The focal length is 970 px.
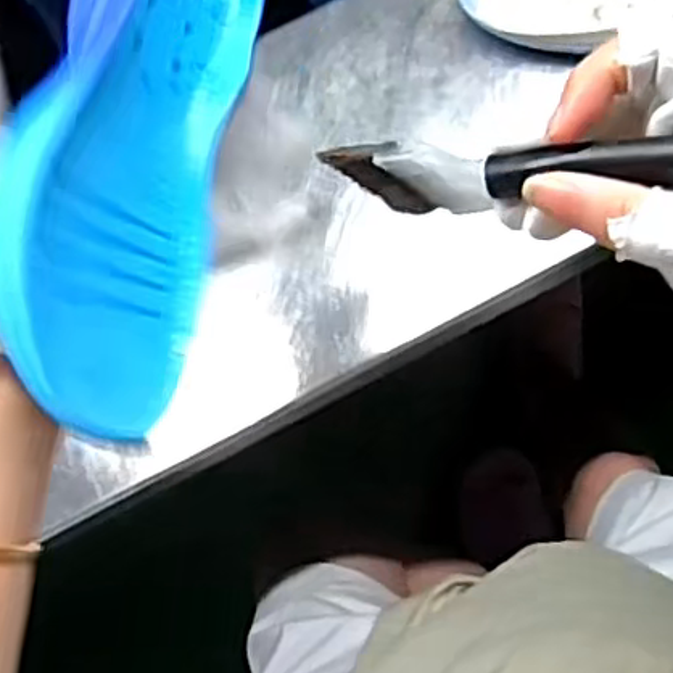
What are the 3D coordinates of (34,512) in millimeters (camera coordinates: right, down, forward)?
(-111, 63, 386)

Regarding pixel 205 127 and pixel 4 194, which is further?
pixel 205 127

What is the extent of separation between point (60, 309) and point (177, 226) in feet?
0.204

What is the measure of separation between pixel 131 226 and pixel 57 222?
0.031 m

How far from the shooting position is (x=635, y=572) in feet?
1.575

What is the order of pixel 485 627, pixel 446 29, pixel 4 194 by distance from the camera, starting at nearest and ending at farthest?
pixel 4 194 < pixel 485 627 < pixel 446 29

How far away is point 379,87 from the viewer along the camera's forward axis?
0.633m

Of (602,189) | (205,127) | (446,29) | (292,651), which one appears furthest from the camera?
(292,651)

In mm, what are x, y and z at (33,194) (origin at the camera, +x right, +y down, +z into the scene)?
(-108, -52, 352)

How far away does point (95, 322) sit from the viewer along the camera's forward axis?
0.368 metres

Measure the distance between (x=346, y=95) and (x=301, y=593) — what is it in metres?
0.386

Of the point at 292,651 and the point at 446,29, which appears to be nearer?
the point at 446,29

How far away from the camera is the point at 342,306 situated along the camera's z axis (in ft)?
1.974

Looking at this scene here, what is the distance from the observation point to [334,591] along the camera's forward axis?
76.9cm

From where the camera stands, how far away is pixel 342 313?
0.599 m

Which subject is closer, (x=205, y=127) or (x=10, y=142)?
(x=10, y=142)

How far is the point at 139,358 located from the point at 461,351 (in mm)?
926

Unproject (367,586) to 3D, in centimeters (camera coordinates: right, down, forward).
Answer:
(2.6, 18.8, 77.8)

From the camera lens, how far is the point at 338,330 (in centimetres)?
60.1

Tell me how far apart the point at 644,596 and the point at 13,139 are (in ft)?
1.106

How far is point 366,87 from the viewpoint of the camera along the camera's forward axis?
633 mm

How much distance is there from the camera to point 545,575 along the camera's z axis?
0.484 m

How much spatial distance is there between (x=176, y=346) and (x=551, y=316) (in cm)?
95.9
